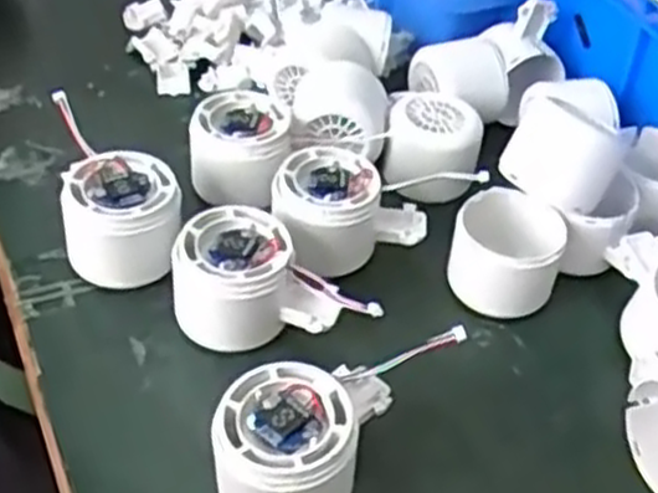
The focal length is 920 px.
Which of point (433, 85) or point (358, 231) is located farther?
point (433, 85)

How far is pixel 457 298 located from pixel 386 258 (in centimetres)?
4.6

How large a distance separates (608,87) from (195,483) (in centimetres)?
35.9

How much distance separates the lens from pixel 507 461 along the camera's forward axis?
0.440m

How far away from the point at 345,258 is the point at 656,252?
0.171 meters

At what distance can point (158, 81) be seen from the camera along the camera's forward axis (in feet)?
2.058

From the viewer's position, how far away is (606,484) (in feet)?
1.385

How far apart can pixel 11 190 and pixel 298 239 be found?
7.14 inches

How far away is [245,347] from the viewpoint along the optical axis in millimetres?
465

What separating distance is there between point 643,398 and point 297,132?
24.1 centimetres

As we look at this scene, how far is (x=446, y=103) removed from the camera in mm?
572

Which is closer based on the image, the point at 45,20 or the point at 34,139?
the point at 34,139

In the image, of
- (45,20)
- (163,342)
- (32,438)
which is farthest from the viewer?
(45,20)

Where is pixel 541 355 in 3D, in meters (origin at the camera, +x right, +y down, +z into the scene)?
(0.112, 0.058, 0.483)

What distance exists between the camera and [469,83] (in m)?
0.585

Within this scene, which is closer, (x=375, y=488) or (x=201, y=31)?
(x=375, y=488)

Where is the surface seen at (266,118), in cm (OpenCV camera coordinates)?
(-3.6, -7.4, 53.6)

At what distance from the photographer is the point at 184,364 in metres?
0.462

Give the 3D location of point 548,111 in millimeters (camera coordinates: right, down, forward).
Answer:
(122, -75, 506)

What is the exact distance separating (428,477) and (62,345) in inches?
7.48

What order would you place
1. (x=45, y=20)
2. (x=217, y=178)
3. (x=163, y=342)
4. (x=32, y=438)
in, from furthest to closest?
(x=45, y=20) → (x=32, y=438) → (x=217, y=178) → (x=163, y=342)

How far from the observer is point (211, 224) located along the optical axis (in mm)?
466

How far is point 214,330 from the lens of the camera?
1.494ft
